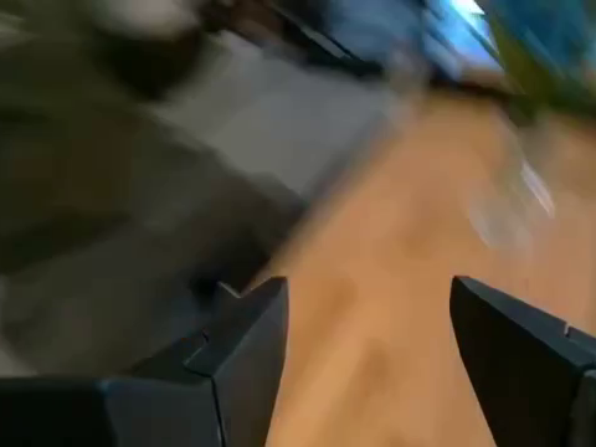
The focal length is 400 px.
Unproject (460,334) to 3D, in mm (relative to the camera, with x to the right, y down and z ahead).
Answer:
(40, 27, 95)

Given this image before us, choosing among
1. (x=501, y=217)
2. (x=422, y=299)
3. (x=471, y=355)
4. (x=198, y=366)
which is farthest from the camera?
(x=501, y=217)

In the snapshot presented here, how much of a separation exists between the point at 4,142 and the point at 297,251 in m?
0.43

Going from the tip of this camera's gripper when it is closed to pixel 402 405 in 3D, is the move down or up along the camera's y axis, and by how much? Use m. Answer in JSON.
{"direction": "down", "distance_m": 0.135}

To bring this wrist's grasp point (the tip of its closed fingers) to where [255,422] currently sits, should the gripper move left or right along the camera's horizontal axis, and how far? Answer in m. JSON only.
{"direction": "left", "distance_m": 0.030}

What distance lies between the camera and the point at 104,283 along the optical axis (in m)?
0.59

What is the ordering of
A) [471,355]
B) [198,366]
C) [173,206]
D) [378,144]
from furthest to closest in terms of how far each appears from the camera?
[173,206] > [378,144] > [471,355] > [198,366]

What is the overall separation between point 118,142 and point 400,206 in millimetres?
457

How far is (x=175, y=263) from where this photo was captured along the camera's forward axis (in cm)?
62.5

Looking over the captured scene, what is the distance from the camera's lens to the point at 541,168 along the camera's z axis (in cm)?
51.4

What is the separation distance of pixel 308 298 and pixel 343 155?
268 mm

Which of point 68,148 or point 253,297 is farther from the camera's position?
point 68,148

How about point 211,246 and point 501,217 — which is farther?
point 211,246

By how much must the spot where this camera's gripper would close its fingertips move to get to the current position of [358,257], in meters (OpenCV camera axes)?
(0.047, 0.020, 0.344)

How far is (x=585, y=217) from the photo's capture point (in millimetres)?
445

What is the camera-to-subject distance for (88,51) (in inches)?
27.66

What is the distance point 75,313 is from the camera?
1.878ft

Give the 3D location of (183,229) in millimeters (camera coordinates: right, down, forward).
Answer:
(-178, 9, 654)

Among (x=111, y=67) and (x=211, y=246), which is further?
(x=111, y=67)

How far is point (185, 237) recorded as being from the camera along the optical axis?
647 mm

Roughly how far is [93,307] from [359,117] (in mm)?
489

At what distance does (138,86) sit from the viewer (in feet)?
2.60

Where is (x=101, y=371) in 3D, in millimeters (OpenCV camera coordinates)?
(-251, 191, 541)

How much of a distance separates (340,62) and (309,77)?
0.07 m

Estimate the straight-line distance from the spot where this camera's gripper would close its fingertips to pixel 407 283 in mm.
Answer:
327

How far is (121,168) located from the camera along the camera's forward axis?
0.65 m

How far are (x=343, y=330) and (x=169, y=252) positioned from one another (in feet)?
1.12
